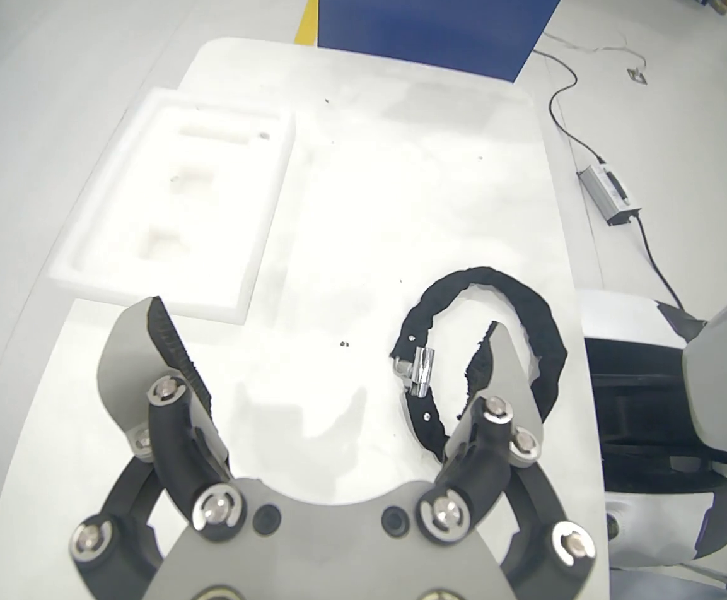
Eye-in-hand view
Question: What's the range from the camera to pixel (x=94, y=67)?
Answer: 48.9 inches.

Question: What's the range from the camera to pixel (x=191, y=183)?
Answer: 13.5 inches.

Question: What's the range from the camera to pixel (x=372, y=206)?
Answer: 16.1 inches.

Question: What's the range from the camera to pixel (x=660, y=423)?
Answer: 26.5 inches.

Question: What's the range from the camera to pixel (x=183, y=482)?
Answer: 2.4 inches.

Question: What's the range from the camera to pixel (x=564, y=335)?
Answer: 14.9 inches.

